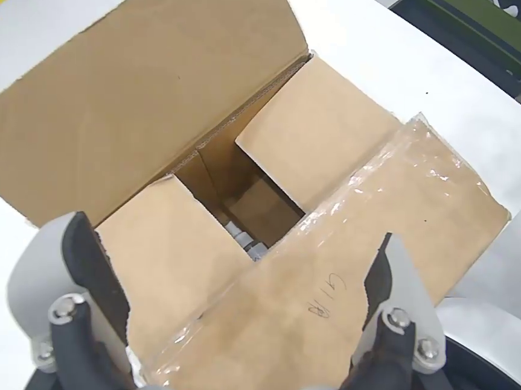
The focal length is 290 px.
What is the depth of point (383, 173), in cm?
23.8
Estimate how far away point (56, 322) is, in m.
0.074
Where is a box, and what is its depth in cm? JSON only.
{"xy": [154, 92], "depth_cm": 25.5}
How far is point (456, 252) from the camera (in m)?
0.221
